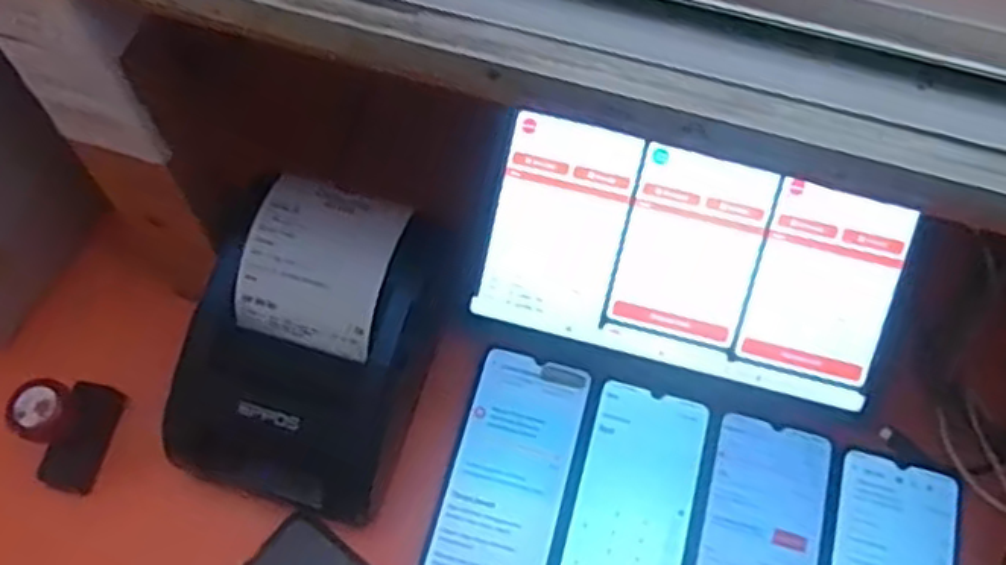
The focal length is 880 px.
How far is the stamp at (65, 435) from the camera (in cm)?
51.1
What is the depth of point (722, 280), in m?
0.506
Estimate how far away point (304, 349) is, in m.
0.453
